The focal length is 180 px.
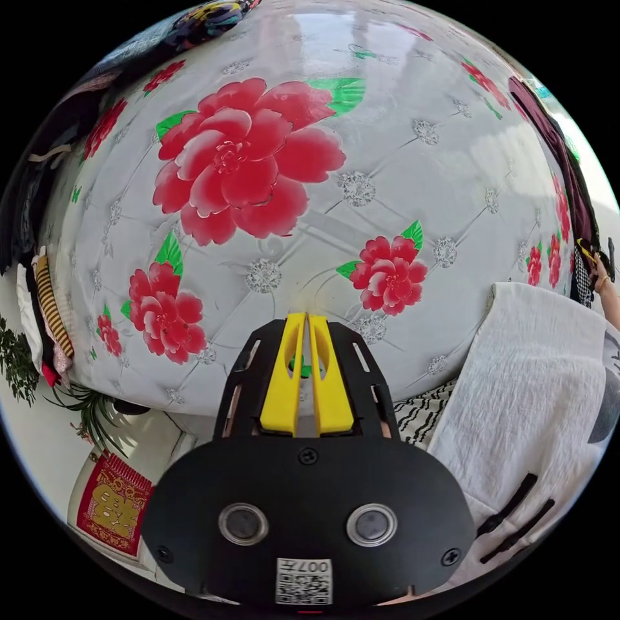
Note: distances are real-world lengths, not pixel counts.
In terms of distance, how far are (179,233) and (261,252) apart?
0.320 feet

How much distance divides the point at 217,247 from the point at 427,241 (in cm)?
20.7

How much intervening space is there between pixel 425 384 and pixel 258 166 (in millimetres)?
328

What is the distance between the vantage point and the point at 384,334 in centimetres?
18.6

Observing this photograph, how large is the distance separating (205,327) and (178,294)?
0.049 m

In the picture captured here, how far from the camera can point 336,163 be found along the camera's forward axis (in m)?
0.127

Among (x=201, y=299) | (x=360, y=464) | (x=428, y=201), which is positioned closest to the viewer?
(x=360, y=464)

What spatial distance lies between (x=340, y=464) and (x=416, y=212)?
0.647 ft

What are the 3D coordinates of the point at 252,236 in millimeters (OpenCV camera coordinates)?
(-54, -72, 153)

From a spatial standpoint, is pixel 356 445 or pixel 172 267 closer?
pixel 356 445

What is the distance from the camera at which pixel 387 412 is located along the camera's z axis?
6.5 centimetres

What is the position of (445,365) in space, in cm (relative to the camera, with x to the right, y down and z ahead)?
(18.7, 7.1, 20.8)

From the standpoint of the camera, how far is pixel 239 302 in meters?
0.175

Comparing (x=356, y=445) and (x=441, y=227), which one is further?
(x=441, y=227)

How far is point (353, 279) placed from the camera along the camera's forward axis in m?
0.166

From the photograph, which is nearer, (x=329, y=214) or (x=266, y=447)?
(x=266, y=447)

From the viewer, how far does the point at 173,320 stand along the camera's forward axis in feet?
0.611

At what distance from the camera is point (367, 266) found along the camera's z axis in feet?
0.530

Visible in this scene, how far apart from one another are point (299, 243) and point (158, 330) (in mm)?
216

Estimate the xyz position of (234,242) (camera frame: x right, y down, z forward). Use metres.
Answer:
(-0.072, -0.068, 0.155)

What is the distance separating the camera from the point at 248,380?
7.5 cm

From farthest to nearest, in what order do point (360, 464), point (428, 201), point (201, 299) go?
point (201, 299), point (428, 201), point (360, 464)

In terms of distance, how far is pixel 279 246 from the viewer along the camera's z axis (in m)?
0.156
